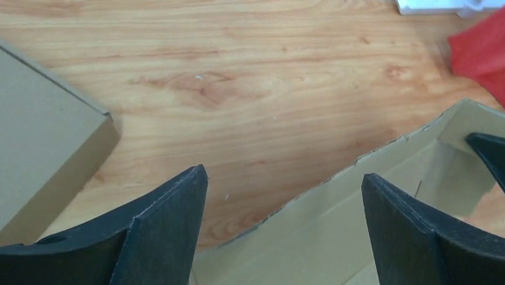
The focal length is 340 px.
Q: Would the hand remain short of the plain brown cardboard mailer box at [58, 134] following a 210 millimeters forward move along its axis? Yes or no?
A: no
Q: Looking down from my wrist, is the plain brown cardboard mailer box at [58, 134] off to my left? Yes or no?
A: yes
